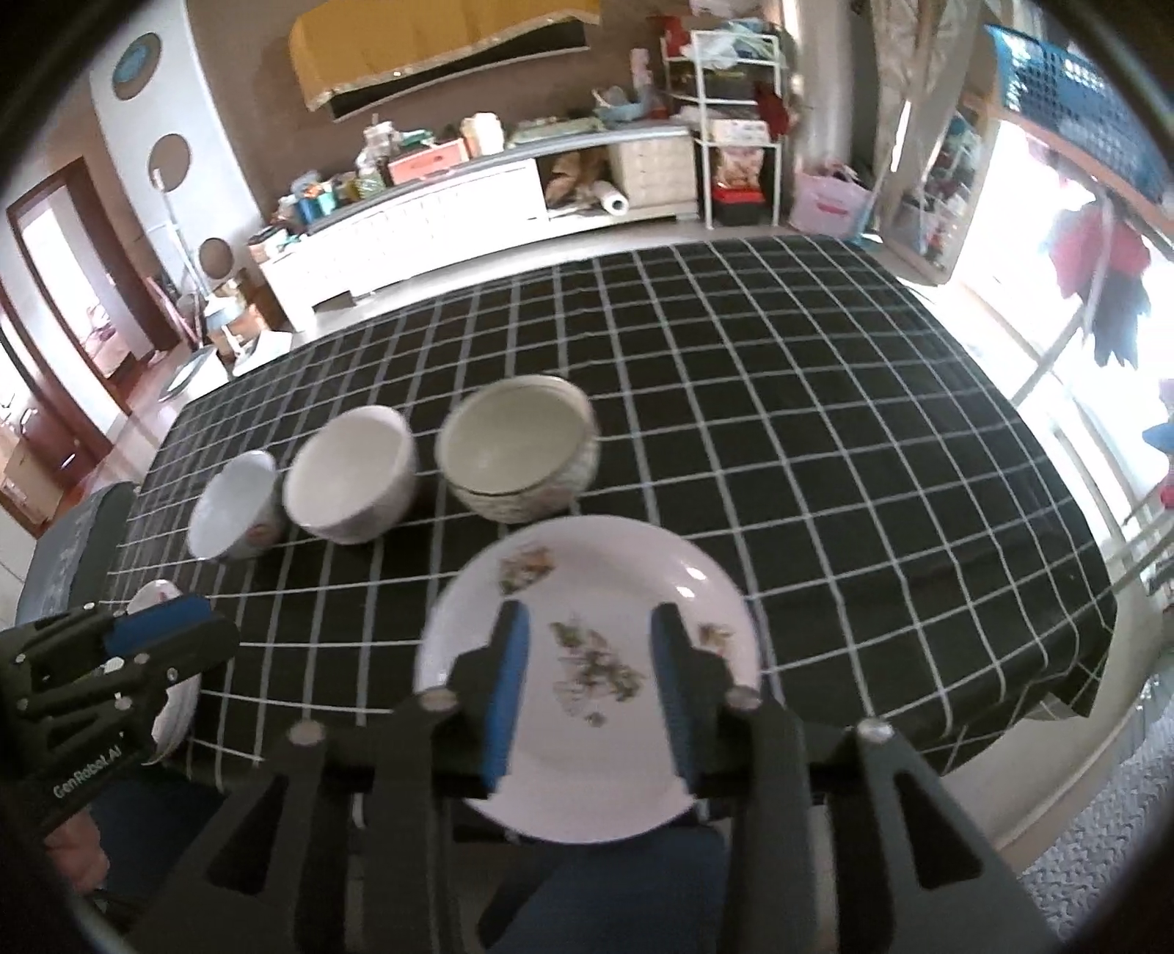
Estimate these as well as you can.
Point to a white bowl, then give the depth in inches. 351,476, 13 inches
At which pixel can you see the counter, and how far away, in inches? 844,410, 13 inches
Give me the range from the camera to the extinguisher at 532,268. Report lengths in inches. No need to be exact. not visible
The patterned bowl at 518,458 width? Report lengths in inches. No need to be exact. 4
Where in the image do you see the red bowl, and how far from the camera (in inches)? not found
